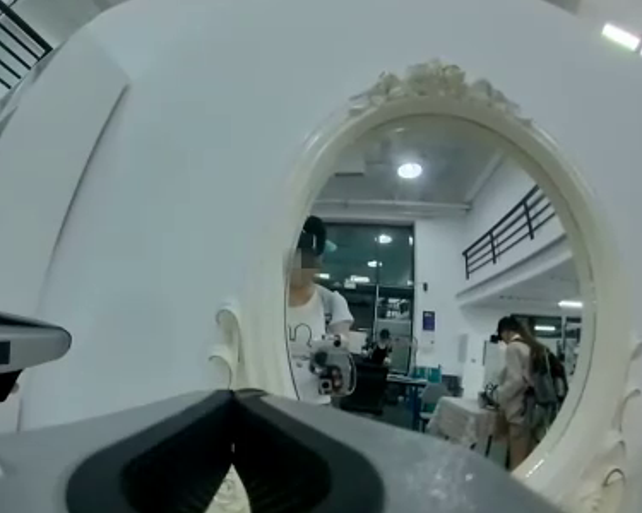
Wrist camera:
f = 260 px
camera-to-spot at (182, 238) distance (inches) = 16.3
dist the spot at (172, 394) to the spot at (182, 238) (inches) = 10.7
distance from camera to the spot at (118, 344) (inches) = 14.1
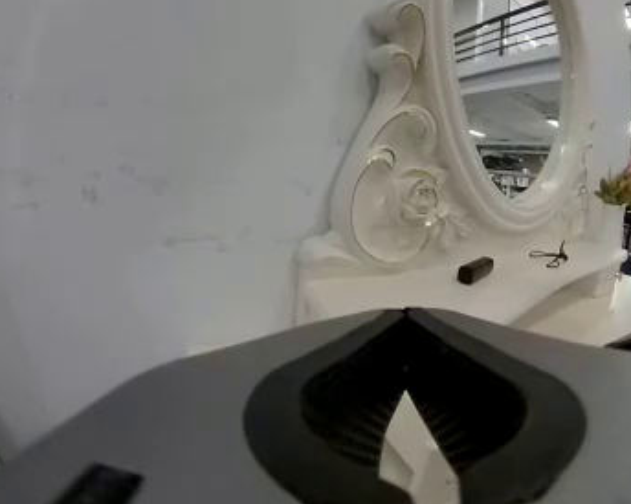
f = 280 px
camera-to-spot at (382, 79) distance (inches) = 10.8
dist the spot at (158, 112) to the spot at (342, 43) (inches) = 8.4
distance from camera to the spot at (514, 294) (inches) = 10.8
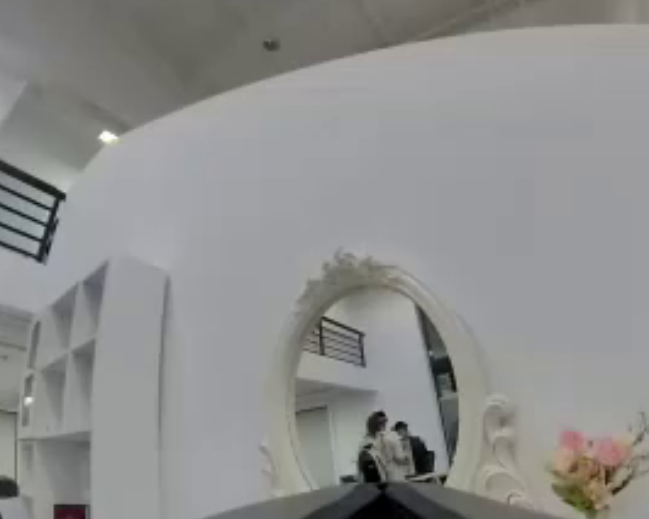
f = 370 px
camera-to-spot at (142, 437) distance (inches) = 45.6
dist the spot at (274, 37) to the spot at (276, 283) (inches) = 178.3
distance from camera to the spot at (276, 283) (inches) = 44.4
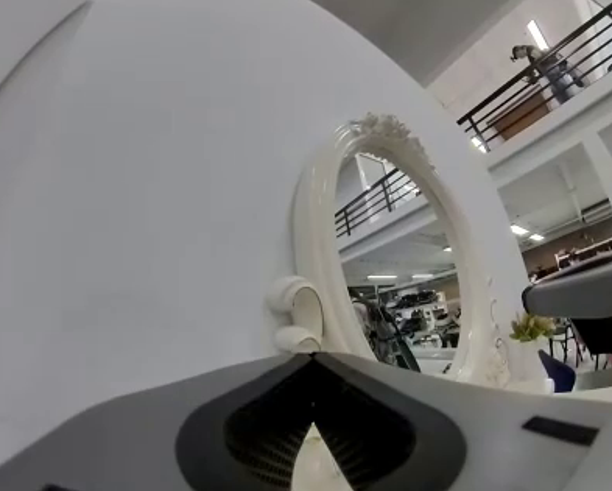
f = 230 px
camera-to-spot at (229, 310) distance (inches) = 11.7
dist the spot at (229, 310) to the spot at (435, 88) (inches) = 207.8
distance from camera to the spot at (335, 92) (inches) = 23.5
